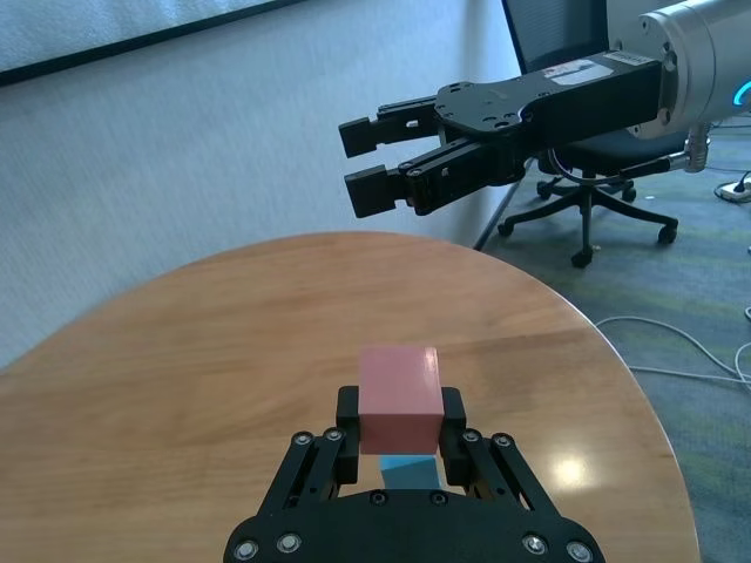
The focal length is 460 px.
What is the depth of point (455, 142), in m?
0.198
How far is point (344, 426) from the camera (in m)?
0.158
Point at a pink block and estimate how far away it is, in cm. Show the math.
Location: (400, 401)
Edge pixels: (400, 346), (400, 453)
Size in the image = 453 − 346 = 107 px
Physical size ≈ 3.9 cm
Distance = focal length × physical size / size in the image = 460 × 3.9 / 107 = 16.8 cm
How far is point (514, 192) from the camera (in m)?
2.180
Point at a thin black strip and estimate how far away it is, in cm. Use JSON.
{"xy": [45, 67], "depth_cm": 43.8}
